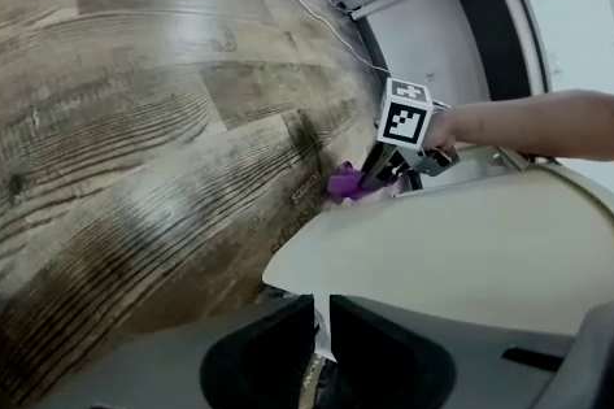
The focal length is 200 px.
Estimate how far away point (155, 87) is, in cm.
15.7
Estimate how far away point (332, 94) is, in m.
0.531
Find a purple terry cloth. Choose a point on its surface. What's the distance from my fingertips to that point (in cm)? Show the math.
Where the fingertips would meet: pixel (335, 290), depth: about 11.0 cm
Purple terry cloth: pixel (342, 186), depth: about 38.3 cm
Forward = object depth - fingertip depth = 38.3 - 11.0 = 27.3 cm
Right of the fingertips: about 3.2 cm
Down from the fingertips: about -8.1 cm
Straight-line distance = sqrt(forward^2 + right^2 + down^2) = sqrt(27.3^2 + 3.2^2 + (-8.1)^2) = 28.7 cm
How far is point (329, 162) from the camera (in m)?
0.441
